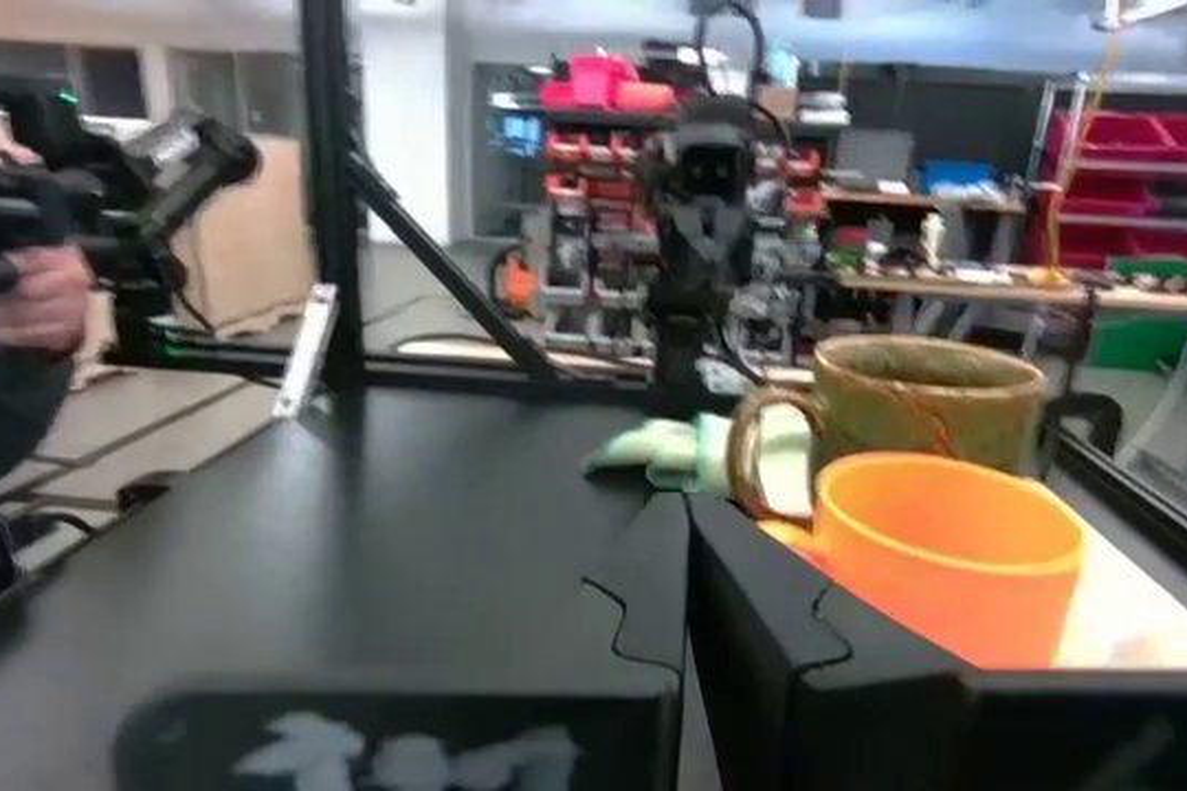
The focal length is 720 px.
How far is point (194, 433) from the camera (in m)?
2.660
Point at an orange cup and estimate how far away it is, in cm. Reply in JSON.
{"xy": [977, 592], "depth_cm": 20.7}
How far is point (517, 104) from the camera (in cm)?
451.1
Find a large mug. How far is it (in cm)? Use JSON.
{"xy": [913, 394], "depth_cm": 29.4}
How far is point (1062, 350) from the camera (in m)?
2.679
